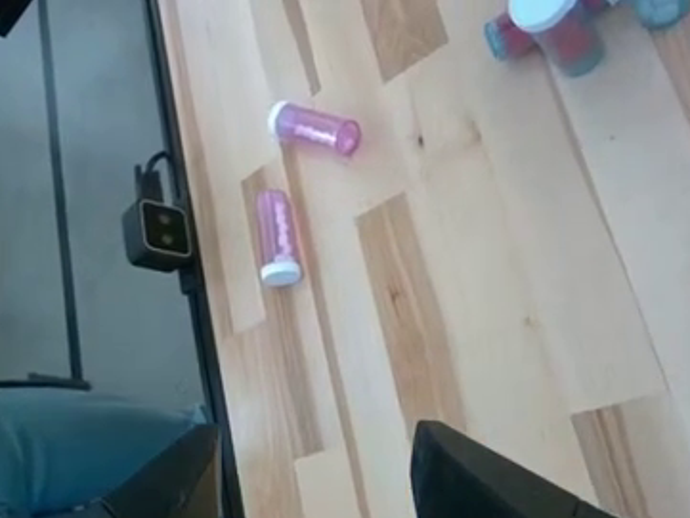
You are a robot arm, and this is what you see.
Give me the depth of the pale pink bottle seen at (301, 123). Roughly is fine.
Answer: 413 mm
Determine how far the end effector tips are from the pale white cap seen at (280, 272). Roughly is fine.
Answer: 309 mm
how about the pale pink bottle seen at (301, 123), up or down from the gripper axis in the gripper cam?
Answer: up
